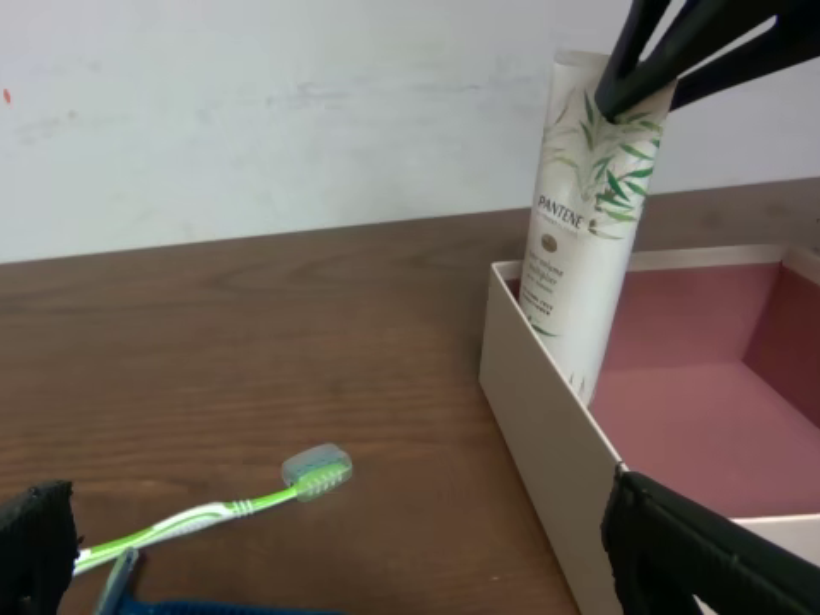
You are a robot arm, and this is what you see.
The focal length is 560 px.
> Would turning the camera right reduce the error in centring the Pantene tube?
Yes.
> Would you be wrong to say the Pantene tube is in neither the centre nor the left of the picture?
No.
